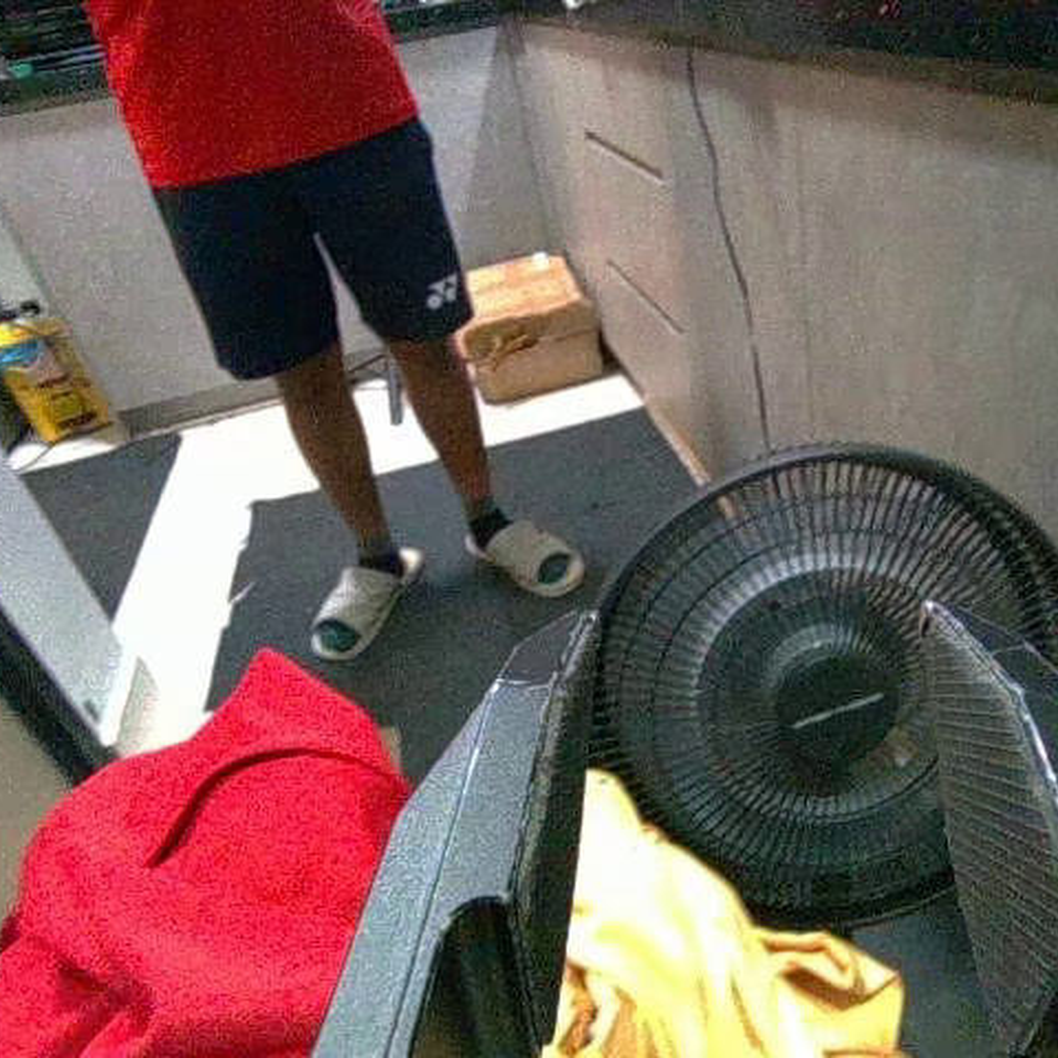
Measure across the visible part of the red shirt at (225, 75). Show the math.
Physical size ≈ 30.6 cm
Edges: (118, 97), (390, 42)
Size in pixels = √((390 − 118)² + (97 − 42)²) = 278 px
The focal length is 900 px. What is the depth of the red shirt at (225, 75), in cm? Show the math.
Depth = focal length × physical size ÷ size in pixels = 900 × 30.6 ÷ 278 = 99.1 cm
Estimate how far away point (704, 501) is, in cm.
53.5
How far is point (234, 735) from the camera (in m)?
0.34
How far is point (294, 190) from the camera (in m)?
1.07
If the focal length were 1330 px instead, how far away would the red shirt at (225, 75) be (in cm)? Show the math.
Depth = focal length × physical size ÷ size in pixels = 1330 × 30.6 ÷ 278 = 146.4 cm
